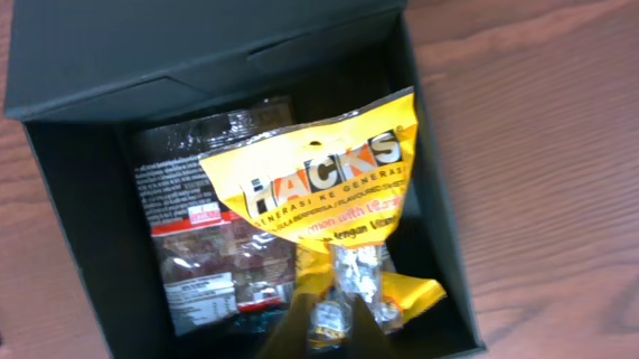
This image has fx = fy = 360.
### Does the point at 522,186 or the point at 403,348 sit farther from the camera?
point at 522,186

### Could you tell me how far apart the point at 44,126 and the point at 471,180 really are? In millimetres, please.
264

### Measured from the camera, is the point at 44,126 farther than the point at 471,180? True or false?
False.

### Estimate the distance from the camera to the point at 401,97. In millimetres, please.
173

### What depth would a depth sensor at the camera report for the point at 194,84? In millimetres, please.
205

